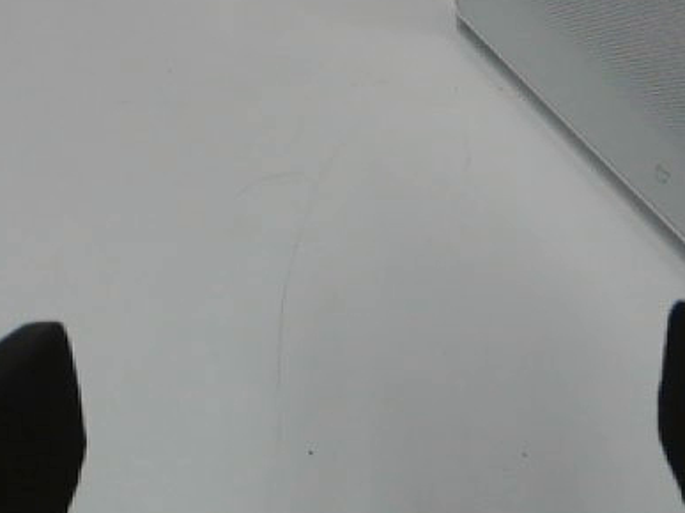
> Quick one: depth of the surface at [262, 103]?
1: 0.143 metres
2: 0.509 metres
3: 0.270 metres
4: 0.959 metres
2
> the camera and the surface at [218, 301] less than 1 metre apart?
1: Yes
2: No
1
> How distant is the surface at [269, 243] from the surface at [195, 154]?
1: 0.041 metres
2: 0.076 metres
2
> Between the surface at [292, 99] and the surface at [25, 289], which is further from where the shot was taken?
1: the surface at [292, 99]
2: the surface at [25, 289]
1
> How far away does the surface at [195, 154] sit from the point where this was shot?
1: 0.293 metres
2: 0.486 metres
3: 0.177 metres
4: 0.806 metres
2
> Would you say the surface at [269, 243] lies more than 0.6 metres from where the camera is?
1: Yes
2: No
2
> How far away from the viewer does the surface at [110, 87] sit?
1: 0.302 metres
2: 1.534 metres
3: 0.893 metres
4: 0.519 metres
4
